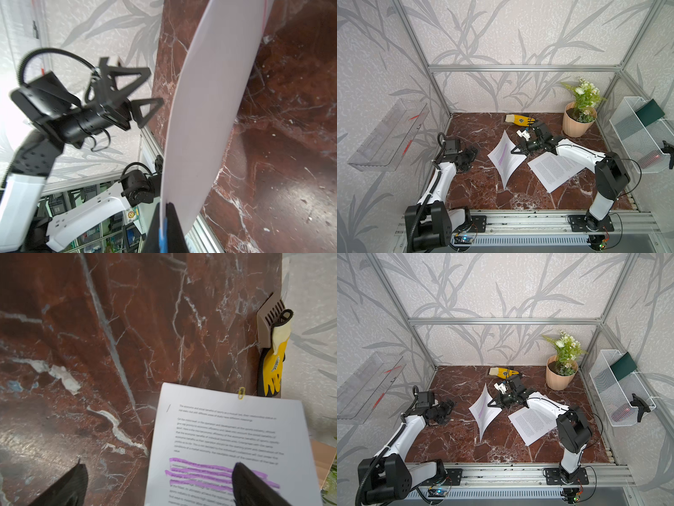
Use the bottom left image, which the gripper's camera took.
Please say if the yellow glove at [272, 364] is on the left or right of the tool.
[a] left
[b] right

[b]

